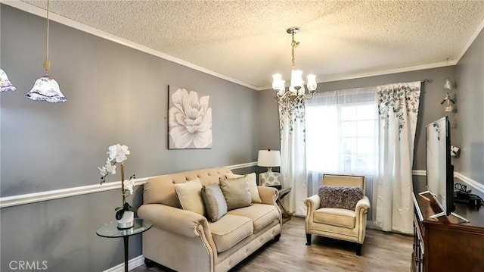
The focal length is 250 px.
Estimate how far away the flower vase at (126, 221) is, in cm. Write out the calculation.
Edges: (125, 211), (125, 228)
Physical size ≈ 15.4 cm
Apparent size = 228 − 211 = 17 px
Distance = focal length × physical size ÷ apparent size = 250 × 15.4 ÷ 17 = 226.5 cm
